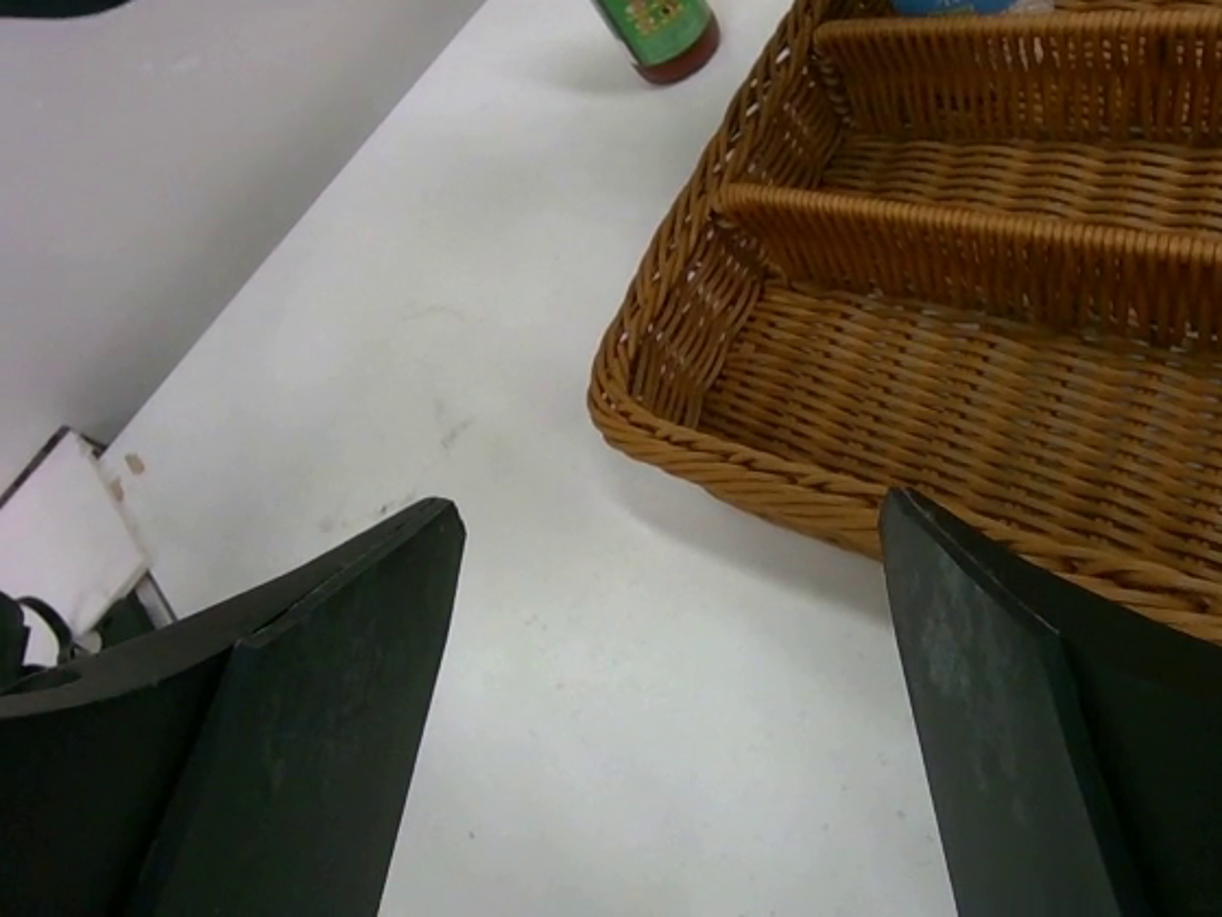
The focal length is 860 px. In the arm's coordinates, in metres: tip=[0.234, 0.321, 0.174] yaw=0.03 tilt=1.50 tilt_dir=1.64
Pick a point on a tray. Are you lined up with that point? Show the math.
Tray: at (983, 267)
Spot straight below the gripper: (906, 718)
Gap right in the picture ~ 0.057 m
Gap up in the picture ~ 0.124 m
Picture right, in the arm's axes = (cos(yaw), sin(yaw)) = (cos(0.03), sin(0.03)) = (1.000, 0.030)
Picture up, in the arm's axes = (-sin(yaw), cos(yaw)) = (-0.030, 1.000)
Move = gap right * picture right + gap up * picture up = 0.057 * (1.000, 0.030) + 0.124 * (-0.030, 1.000) = (0.053, 0.126) m
New position = tip + move = (0.234, 0.321) + (0.053, 0.126) = (0.287, 0.447) m
Distance to move = sqrt(0.053**2 + 0.126**2) = 0.137 m
Lined up (within 0.02 m)? 0.137 >= 0.02, so no
